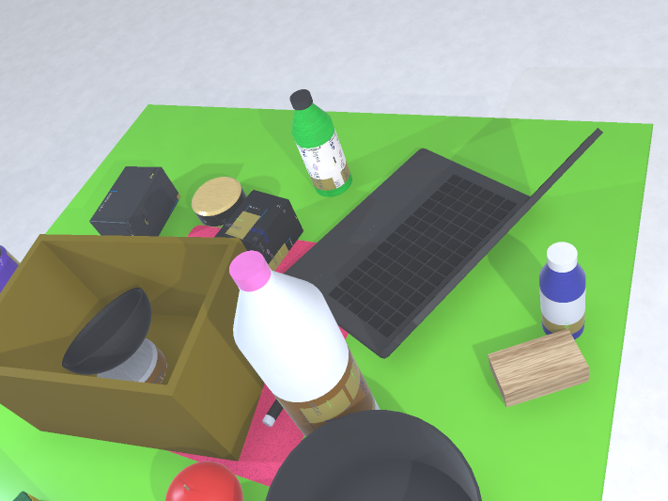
Say which is nearer to the lens: the can near (217,200) or the laptop near (412,244). The laptop
How far off is the bottle near (296,345) from whoever took this picture? Approximately 54.2 cm
Verify: the surface at (178,491) has smaller depth from the camera than the bowl near (105,330). Yes
Has the surface at (335,316) got more than 40 cm of space between it and the camera? Yes
